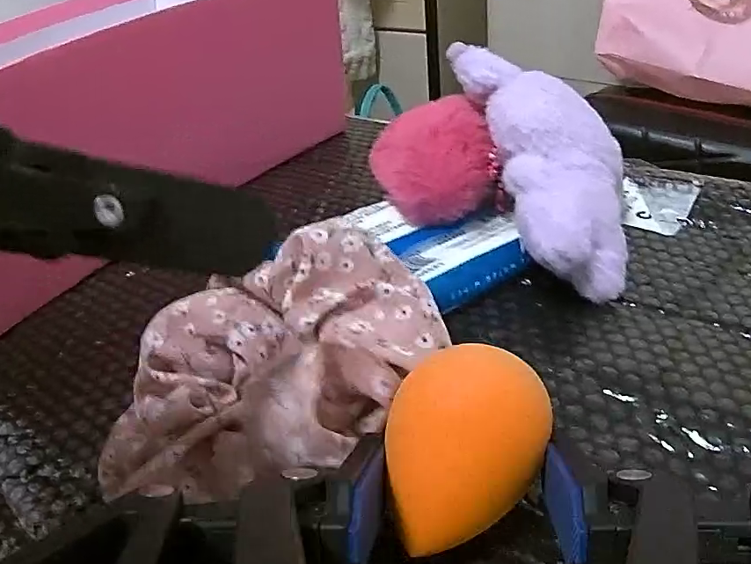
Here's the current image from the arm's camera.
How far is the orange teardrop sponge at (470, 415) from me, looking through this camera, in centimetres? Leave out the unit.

13.1

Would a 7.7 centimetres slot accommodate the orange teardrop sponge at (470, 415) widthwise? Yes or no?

yes

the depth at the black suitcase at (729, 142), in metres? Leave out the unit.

0.771

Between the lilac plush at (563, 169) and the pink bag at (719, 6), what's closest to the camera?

lilac plush

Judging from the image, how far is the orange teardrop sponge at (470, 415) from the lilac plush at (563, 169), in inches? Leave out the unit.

5.4

